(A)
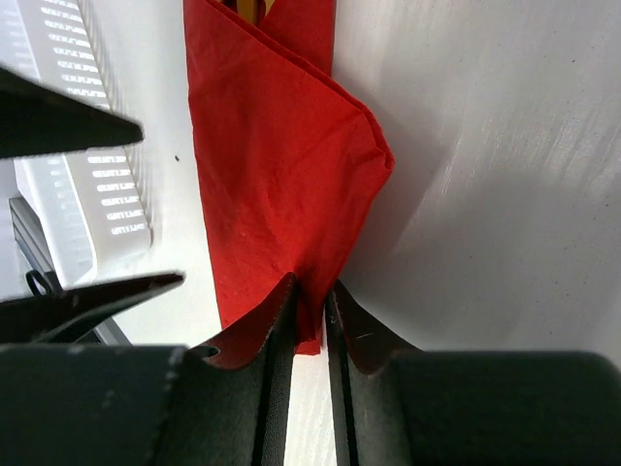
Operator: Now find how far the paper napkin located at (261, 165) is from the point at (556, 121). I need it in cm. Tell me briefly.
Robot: It comes to 10.3 centimeters.
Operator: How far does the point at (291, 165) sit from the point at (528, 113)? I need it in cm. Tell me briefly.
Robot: Close to 8.1 centimeters.
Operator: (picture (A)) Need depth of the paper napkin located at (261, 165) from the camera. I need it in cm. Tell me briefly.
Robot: That's 15.6 centimeters.
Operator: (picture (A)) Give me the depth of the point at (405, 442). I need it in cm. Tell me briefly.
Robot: Roughly 3.5 centimeters.
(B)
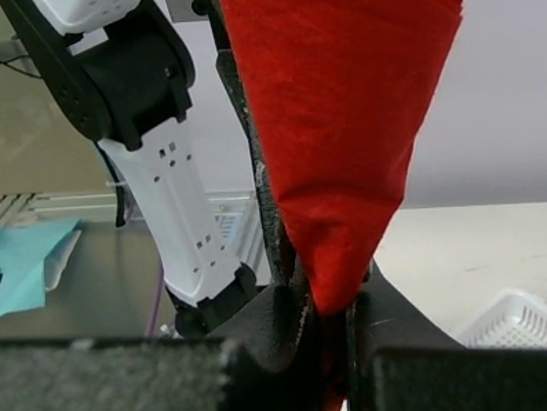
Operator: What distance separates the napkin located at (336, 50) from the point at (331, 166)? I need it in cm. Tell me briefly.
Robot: Close to 2.0 centimeters.
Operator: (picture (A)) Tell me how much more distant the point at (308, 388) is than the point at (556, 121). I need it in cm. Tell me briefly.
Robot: I'd say 8.4 centimeters.
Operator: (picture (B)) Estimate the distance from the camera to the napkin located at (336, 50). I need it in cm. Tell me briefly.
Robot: Around 7.9 centimeters.
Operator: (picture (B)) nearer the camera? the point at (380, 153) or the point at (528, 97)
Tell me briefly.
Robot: The point at (380, 153).
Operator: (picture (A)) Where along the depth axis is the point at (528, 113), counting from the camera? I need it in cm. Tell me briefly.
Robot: Around 9.8 centimeters.
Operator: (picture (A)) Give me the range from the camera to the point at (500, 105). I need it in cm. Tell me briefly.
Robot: Looks like 10.2 centimeters.
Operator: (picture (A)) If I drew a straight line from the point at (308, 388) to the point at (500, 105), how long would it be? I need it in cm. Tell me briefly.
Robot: About 14.2 centimeters, straight-line.
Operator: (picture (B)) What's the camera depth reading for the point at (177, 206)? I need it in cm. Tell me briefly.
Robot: About 48.0 centimeters from the camera.
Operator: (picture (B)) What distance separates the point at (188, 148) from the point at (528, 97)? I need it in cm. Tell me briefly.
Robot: Just about 49.2 centimeters.
